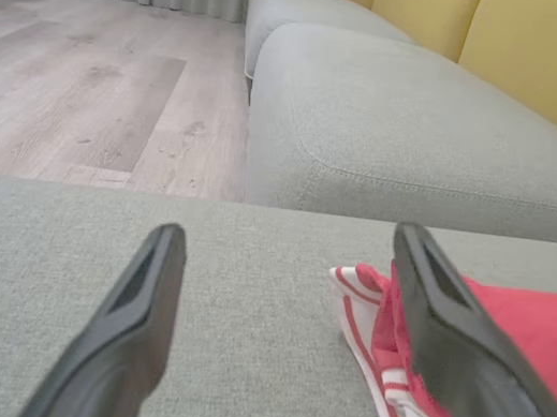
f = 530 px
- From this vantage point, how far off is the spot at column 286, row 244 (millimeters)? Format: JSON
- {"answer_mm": 353}
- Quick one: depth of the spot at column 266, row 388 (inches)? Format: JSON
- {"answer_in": 9.1}
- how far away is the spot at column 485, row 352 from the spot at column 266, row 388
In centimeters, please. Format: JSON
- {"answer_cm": 17.1}
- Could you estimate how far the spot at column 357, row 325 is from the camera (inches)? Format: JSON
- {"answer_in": 10.5}
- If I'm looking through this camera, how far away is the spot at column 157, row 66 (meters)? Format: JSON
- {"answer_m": 2.109}
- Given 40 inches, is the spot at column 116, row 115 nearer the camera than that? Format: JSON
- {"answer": false}
